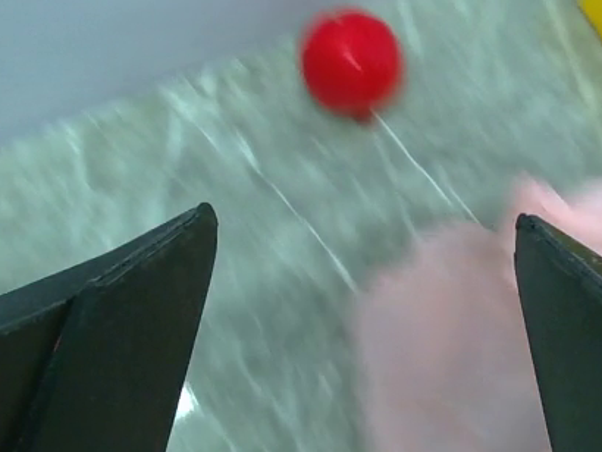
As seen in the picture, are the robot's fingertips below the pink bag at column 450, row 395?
No
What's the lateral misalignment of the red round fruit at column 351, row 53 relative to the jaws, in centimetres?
Left 2.1 centimetres
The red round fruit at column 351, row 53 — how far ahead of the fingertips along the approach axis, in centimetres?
Approx. 22.0 centimetres
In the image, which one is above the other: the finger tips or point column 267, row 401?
The finger tips
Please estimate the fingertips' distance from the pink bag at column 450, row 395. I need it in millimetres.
Approx. 293 millimetres
